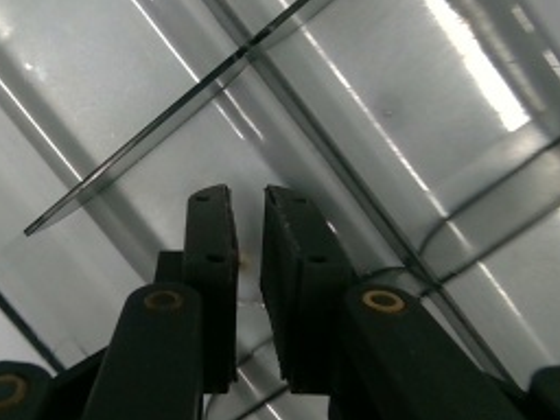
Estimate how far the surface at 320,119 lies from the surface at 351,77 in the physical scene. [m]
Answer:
0.011 m.
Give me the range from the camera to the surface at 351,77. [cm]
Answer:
11.2 cm.
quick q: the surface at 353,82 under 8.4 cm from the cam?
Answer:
No.
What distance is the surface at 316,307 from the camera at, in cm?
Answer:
7.5 cm.
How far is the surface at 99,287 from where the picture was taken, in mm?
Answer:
117 mm.
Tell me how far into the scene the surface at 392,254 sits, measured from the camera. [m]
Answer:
0.121 m.
